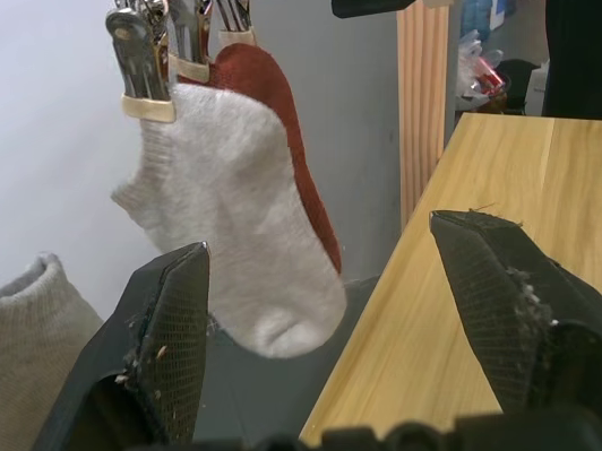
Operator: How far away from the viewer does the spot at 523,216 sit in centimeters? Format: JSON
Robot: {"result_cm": 38.4}
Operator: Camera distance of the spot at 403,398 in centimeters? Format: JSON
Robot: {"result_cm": 28.4}
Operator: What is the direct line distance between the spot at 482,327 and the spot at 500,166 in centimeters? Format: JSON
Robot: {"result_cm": 39.9}
